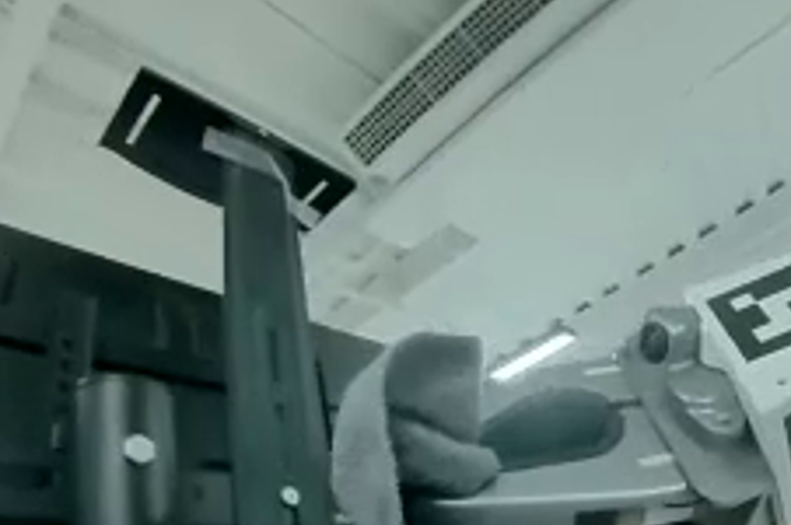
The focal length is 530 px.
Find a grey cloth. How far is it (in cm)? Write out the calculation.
Position in the image: (407, 435)
Edges: (334, 488), (484, 488)
Span in pixels = 484 - 334 = 150 px
Real span: about 5.3 cm
Distance = focal length * real span / span in pixels = 530 * 5.3 / 150 = 18.7 cm
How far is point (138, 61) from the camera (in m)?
1.35
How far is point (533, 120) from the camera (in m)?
1.61
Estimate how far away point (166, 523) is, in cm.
20.8
